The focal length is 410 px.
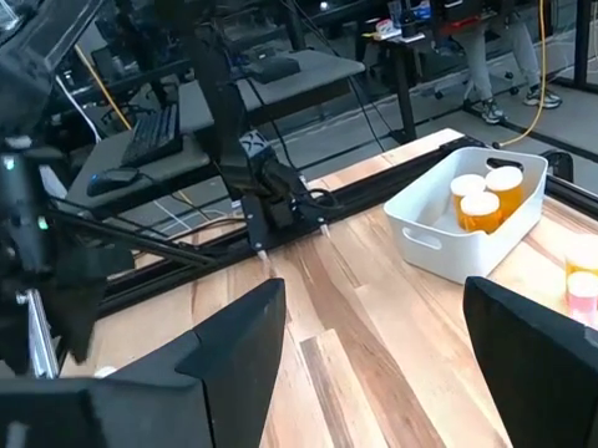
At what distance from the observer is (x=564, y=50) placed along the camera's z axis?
3294mm

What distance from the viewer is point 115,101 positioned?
3.42 meters

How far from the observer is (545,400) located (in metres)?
0.07

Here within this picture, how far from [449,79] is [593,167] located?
1885 mm

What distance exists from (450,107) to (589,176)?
1461 mm

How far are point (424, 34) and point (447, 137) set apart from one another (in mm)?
1681

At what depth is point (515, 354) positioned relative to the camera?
2.98 inches

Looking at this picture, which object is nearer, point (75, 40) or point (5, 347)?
point (5, 347)

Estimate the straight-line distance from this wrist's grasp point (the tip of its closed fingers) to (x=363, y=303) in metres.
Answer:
0.40

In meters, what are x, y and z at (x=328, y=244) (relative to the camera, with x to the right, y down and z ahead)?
(0.047, 0.032, 0.628)

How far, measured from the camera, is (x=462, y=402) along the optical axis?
0.35 m

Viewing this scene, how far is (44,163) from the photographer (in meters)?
0.39

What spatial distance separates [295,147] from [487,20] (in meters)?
1.74

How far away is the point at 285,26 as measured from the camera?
1.43 meters

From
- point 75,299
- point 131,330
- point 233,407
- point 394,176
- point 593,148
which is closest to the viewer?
point 233,407

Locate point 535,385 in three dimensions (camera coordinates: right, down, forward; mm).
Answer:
(43, 30, 69)

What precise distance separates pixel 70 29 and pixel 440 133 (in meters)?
0.66

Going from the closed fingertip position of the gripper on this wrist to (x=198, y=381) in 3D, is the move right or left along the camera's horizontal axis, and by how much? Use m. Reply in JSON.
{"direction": "left", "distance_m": 0.036}

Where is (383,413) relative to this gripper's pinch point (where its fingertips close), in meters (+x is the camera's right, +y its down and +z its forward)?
(0.056, 0.158, 0.259)

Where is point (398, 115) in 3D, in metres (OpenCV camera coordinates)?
(0.847, -0.926, 3.359)

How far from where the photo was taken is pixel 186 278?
66.0 centimetres

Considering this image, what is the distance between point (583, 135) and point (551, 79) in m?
1.08

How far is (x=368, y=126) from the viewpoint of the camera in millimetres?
3369

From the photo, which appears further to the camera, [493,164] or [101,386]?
[493,164]

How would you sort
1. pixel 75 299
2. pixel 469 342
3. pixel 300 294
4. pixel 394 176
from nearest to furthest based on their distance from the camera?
pixel 75 299 → pixel 469 342 → pixel 300 294 → pixel 394 176

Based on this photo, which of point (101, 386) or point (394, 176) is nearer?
point (101, 386)

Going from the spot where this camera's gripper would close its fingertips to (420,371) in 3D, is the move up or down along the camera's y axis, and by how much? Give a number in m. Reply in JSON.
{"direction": "down", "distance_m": 0.128}
